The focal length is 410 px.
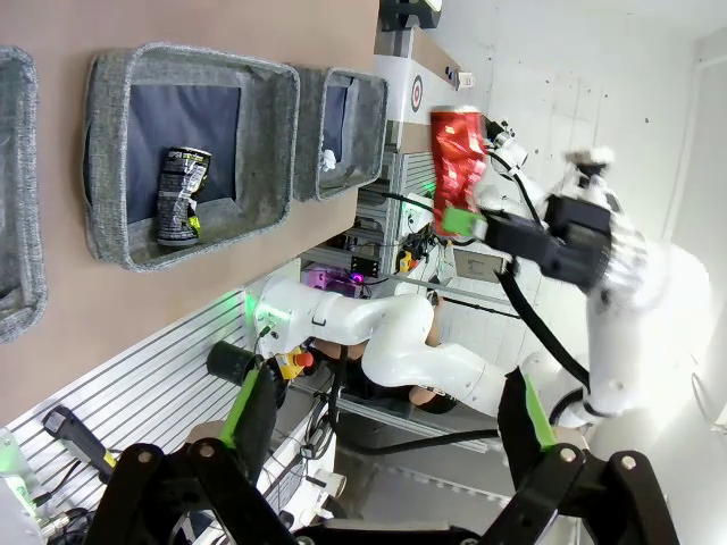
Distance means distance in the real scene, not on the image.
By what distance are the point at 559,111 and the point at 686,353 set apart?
6.885 feet

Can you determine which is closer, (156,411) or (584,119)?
(156,411)

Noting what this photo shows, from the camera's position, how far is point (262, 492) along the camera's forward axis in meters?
0.95

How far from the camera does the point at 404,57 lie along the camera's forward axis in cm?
164.9

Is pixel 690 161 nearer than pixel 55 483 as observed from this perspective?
No

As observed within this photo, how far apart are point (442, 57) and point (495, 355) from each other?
272.8 cm

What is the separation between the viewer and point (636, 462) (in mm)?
82

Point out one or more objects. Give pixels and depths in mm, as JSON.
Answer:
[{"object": "black-and-white can", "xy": [181, 195], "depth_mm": 419}]

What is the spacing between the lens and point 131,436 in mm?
636

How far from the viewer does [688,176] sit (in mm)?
2506

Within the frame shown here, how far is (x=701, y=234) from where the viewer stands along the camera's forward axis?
223.3 cm

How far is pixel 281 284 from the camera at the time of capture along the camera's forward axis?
0.98 m

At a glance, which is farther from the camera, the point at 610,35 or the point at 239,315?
the point at 610,35

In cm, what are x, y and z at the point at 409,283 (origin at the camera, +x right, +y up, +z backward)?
(20.8, -2.2, -208.1)

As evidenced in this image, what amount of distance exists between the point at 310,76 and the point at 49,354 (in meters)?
0.52

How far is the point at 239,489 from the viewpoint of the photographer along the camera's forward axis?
8.2 centimetres

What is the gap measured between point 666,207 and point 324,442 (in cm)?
321.7

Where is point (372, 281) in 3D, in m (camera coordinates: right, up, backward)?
(0.019, -0.011, -2.166)
